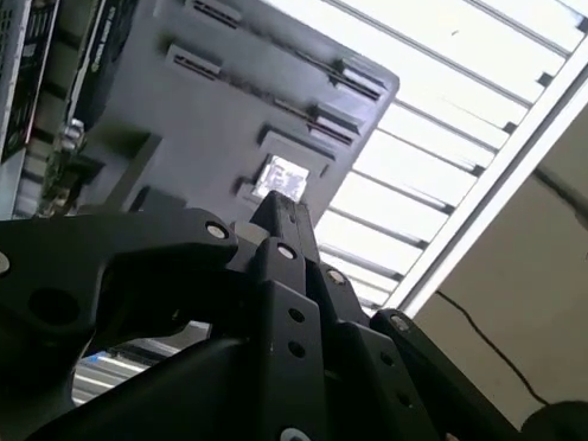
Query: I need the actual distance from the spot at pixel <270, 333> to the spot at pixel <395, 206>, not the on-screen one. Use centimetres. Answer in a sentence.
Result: Measured in 3D, the distance from the spot at pixel <270, 333> to the spot at pixel <395, 206> is 33.6 cm.
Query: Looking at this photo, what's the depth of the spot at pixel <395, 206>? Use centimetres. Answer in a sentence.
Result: The spot at pixel <395, 206> is at a depth of 40.4 cm.
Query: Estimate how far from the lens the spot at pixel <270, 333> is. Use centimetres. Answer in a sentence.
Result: Relative to the camera, the spot at pixel <270, 333> sits at a depth of 8.2 cm.
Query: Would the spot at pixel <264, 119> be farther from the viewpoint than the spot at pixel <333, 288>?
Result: Yes
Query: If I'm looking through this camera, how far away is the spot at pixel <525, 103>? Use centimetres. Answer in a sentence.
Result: The z-distance from the camera to the spot at pixel <525, 103> is 36.8 cm.
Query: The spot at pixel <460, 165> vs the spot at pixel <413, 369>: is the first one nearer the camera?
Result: No
